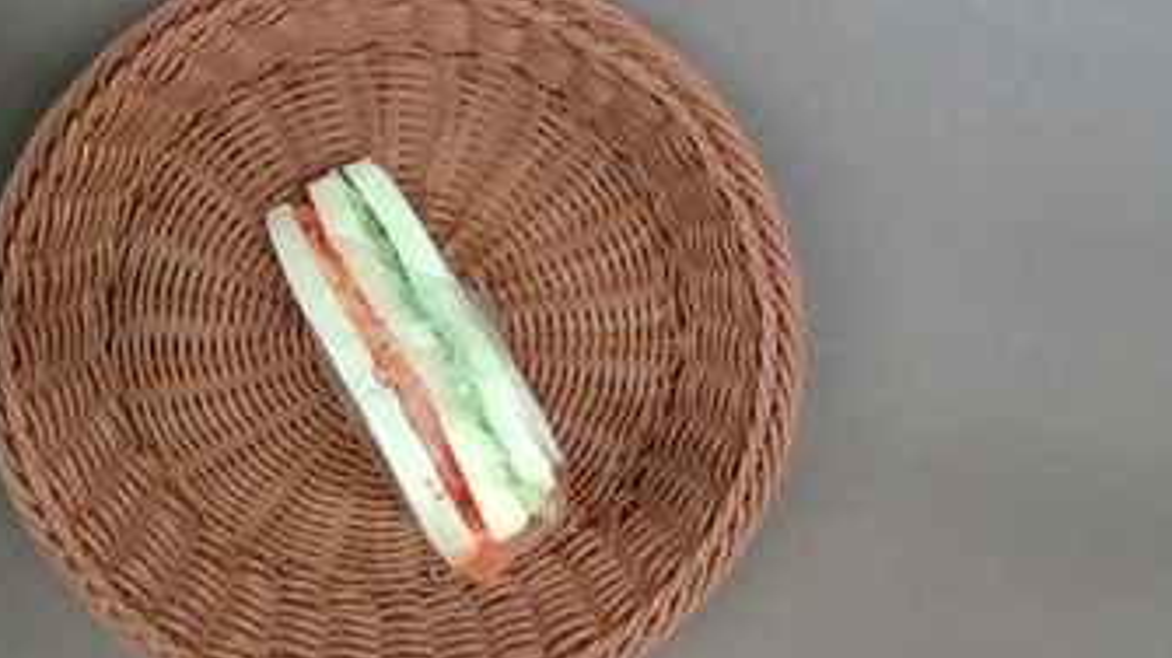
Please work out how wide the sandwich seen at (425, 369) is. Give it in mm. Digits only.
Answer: 54
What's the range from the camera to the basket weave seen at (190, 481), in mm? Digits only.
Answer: 535
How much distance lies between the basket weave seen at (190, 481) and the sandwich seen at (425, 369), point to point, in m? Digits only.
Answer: 0.140
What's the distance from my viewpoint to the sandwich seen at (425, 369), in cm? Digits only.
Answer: 44.8
